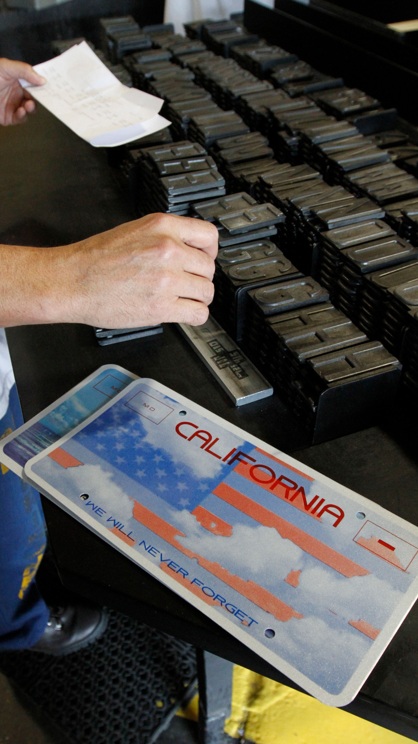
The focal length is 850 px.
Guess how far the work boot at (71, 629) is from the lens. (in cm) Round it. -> 149
